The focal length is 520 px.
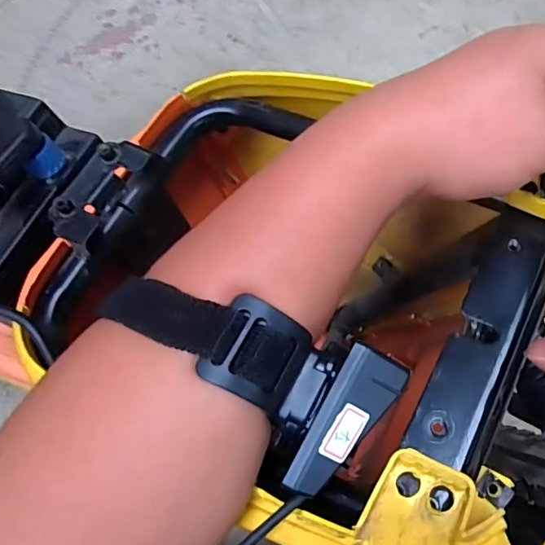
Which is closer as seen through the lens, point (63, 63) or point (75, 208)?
point (75, 208)

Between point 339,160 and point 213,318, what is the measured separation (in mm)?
78

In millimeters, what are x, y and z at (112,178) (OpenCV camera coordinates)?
(-89, -55, 366)

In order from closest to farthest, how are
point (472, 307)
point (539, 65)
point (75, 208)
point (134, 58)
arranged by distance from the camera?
point (539, 65)
point (472, 307)
point (75, 208)
point (134, 58)

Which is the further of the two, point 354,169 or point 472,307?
point 472,307

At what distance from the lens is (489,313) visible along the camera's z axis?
254 millimetres

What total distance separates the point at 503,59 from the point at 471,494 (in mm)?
182

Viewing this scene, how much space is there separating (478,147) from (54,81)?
141.7 cm

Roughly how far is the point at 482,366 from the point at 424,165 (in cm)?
10.4

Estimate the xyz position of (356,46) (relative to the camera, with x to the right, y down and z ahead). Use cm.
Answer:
(23.2, -54.9, 133.6)

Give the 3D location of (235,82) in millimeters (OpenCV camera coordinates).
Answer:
(-16, -127, 391)

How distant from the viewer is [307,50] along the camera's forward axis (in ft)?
4.452

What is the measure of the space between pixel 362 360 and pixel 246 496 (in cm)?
7.5

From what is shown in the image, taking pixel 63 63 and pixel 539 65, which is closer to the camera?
pixel 539 65

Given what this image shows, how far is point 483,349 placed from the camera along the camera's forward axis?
9.60 inches

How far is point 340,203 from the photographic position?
0.683ft

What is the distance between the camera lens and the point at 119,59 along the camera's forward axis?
1473 millimetres

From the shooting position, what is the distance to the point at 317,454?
21.2 centimetres

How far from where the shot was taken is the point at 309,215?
20.8 centimetres

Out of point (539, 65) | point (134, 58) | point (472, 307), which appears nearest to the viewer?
point (539, 65)

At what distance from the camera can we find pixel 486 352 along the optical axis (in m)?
0.243

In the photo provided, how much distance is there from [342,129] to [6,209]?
0.341 metres

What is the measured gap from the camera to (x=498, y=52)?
0.205 metres
